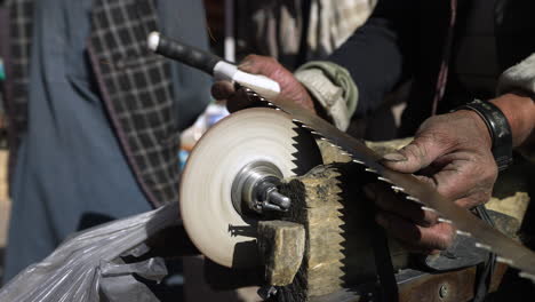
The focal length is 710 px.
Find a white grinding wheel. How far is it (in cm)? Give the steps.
Position in the image: (223, 172)
Edge pixels: (198, 248), (277, 110)
Size in the image = sqrt((277 - 198)^2 + (248 - 110)^2) = 159 px
Actual size: about 17.4 cm
Distance = focal length * actual size / size in the image = 710 * 17.4 / 159 = 77.7 cm
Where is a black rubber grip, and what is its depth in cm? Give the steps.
Position in the image: (188, 54)
Edge pixels: (158, 44), (215, 64)
Size in the image = sqrt((215 - 158)^2 + (64 - 44)^2) = 60 px
Actual size: about 7.6 cm
Distance = focal length * actual size / size in the image = 710 * 7.6 / 60 = 89.9 cm
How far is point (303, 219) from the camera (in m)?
0.708
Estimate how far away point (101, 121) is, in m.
1.217
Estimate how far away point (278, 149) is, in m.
0.800
